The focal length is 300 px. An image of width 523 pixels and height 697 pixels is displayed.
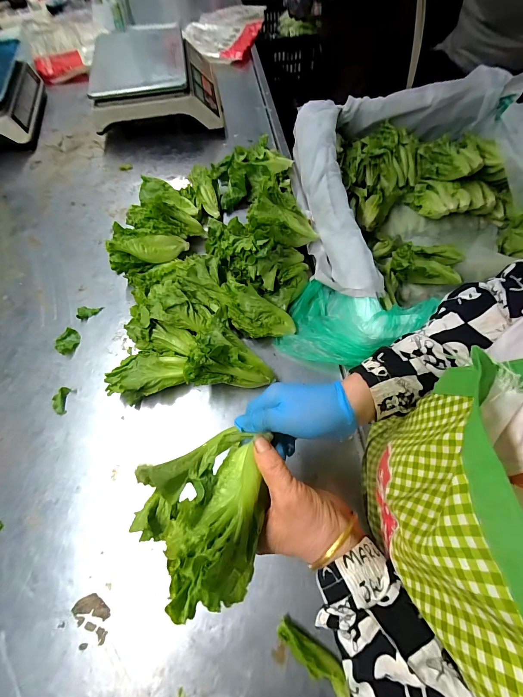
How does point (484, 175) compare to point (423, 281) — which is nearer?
point (423, 281)

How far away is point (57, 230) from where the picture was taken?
66.1 centimetres

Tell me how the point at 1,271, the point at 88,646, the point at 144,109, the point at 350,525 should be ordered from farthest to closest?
1. the point at 144,109
2. the point at 1,271
3. the point at 88,646
4. the point at 350,525

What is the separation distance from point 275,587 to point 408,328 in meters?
0.373

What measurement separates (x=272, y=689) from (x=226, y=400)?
0.326 m

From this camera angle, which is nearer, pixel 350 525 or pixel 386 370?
pixel 350 525

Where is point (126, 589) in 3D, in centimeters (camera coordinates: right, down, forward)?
(-16.4, 29.2, 36.5)

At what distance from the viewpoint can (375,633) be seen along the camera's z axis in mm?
211

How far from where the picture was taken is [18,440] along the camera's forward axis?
0.451m

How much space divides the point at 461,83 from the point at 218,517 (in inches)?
35.38

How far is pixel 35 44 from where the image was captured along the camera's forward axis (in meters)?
1.095

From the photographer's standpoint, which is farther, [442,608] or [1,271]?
[1,271]

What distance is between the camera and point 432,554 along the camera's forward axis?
0.548 feet

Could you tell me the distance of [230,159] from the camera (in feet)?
2.336

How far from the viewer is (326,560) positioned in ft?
0.814

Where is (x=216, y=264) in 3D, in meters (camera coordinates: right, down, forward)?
(-0.073, -0.137, 0.492)

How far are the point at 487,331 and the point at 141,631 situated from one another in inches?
19.54

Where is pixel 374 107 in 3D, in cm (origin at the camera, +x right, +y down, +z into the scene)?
(24.3, -51.8, 64.9)

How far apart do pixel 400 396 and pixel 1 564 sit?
0.521 m

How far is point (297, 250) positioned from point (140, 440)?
1.335 ft

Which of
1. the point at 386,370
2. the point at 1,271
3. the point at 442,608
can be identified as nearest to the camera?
the point at 442,608

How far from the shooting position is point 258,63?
1023 millimetres

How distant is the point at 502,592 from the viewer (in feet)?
0.437
